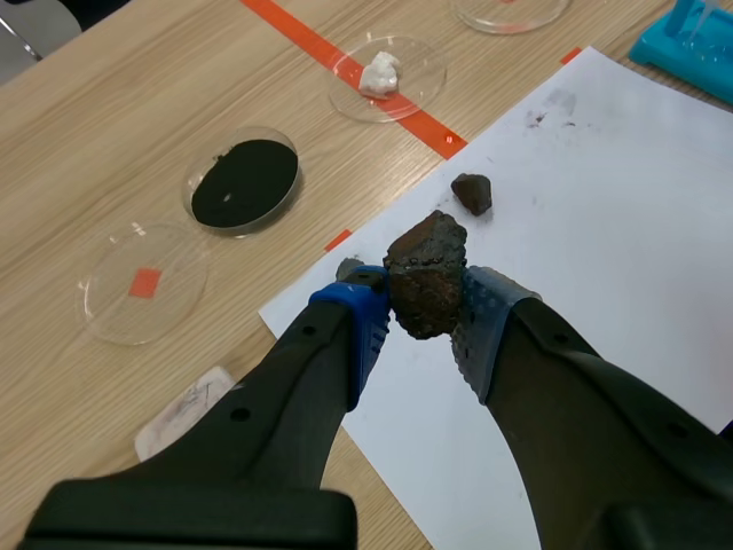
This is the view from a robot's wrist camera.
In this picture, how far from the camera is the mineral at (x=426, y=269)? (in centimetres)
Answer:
12.3 cm
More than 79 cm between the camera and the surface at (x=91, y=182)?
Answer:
No
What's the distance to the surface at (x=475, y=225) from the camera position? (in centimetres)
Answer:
27.1 cm
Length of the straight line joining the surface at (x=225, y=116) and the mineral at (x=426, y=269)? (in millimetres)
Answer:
291 mm
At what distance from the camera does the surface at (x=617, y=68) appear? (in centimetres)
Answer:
30.1 cm
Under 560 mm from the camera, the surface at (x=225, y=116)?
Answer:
Yes
